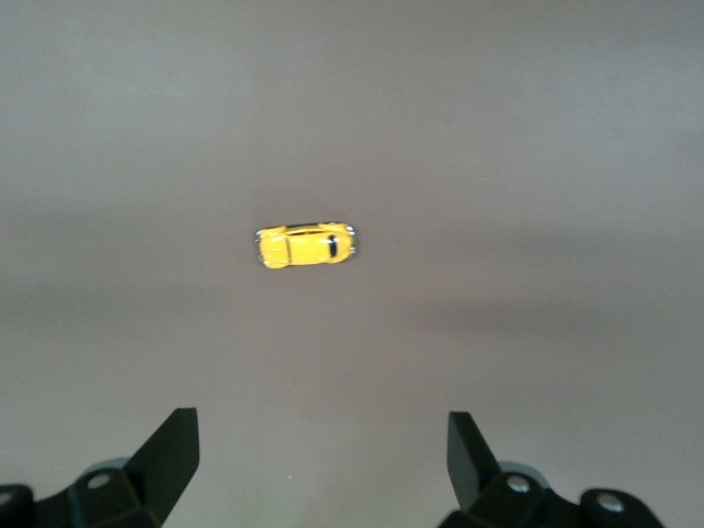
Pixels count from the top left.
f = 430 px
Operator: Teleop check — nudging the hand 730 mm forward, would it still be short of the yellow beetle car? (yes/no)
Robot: No.
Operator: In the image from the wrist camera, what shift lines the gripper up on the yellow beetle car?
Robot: Left 44 mm, up 47 mm.
